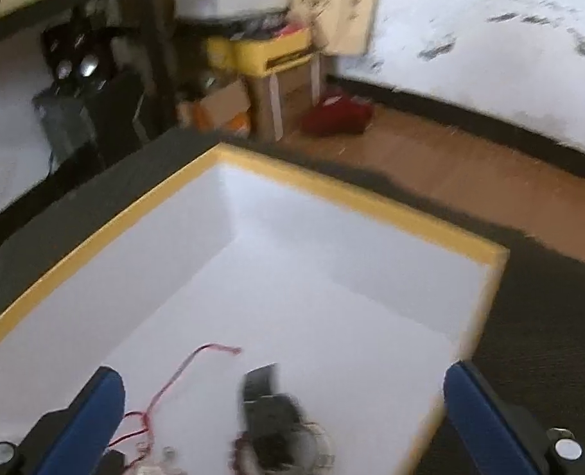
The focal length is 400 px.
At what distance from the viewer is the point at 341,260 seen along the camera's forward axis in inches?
12.40

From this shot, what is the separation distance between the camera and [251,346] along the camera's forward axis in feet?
1.00

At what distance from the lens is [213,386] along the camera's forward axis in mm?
280

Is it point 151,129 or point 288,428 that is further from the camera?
point 151,129

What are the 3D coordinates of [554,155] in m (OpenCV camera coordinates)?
(0.996, -0.328, 1.240)

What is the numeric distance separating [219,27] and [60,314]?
41.36 inches

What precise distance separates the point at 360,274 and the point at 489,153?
4.204 feet

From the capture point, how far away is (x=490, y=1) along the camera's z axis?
1066 millimetres

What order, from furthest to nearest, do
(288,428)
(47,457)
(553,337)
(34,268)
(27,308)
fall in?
(34,268) → (553,337) → (27,308) → (288,428) → (47,457)

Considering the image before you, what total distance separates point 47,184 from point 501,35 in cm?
169.9

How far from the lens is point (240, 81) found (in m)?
1.19

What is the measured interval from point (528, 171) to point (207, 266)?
1322 mm

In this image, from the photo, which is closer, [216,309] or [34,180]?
[216,309]

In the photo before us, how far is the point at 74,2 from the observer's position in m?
0.61

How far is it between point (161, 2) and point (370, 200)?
1.24 metres

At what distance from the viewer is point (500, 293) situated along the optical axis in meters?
0.33

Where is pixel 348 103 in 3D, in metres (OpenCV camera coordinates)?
(0.211, -0.510, 1.424)

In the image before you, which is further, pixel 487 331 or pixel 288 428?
pixel 487 331

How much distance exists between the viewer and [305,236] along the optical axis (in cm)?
32.5

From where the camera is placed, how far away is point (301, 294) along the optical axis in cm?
33.8

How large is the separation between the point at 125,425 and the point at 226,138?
0.42 meters

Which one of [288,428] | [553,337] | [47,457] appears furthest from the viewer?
[553,337]

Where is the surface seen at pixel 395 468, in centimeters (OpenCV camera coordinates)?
(7.0, 15.4, 22.5)
